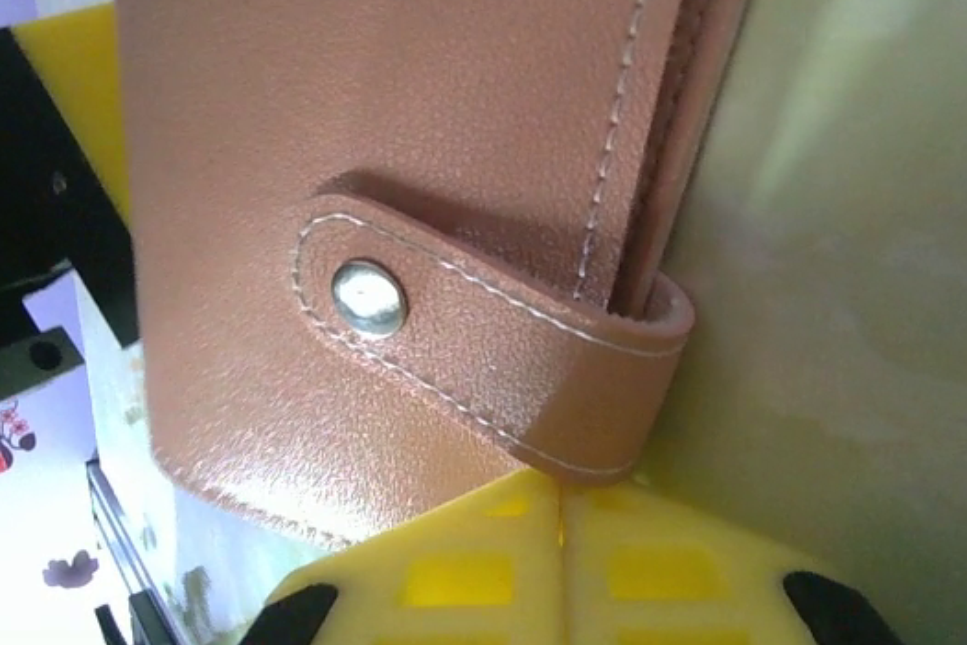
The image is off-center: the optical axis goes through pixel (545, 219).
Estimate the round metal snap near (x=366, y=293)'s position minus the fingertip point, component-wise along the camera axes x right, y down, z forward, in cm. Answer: (-2.2, -2.8, -1.2)
